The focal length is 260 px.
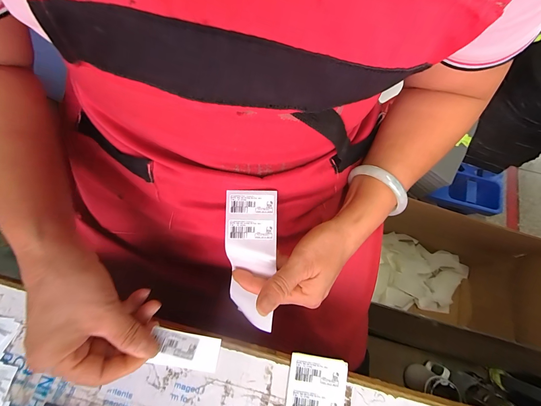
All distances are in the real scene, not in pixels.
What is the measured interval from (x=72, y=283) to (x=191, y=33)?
19.4cm

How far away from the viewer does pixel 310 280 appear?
237mm

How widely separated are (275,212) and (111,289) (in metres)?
0.158

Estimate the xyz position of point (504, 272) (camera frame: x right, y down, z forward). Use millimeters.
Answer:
(743, 222, 814)

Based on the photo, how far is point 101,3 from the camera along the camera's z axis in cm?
12.9

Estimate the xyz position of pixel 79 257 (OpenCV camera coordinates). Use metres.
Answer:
(-0.153, 0.044, 0.206)

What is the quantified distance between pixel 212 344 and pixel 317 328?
0.530 ft

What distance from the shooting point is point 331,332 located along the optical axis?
35.0cm

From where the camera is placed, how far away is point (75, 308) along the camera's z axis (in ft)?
0.627

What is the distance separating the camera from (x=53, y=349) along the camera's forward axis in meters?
0.187

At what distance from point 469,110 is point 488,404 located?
700 millimetres

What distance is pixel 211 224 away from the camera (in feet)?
0.997

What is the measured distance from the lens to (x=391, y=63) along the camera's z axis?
178 millimetres

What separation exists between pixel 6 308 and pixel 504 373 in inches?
45.23

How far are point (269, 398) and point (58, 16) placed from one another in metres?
0.332

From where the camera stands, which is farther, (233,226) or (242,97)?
(233,226)

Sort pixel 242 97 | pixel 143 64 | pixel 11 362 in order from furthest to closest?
pixel 11 362, pixel 242 97, pixel 143 64

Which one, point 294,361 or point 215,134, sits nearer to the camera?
point 215,134

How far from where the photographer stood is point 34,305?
0.188 m

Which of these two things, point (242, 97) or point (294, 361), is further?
point (294, 361)

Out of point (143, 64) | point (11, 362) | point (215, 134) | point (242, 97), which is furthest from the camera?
point (11, 362)

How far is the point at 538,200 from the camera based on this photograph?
3.620ft

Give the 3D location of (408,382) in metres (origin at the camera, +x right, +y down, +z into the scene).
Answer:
(0.392, 0.509, 0.730)
